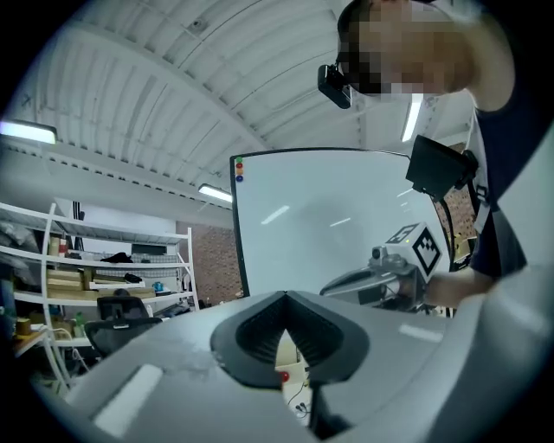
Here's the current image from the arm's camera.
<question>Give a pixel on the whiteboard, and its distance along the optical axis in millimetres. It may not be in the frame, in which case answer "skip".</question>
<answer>(329, 226), 464 mm</answer>
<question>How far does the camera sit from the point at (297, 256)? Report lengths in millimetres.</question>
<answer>Around 427 mm.</answer>
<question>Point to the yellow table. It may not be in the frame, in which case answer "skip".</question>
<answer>skip</answer>
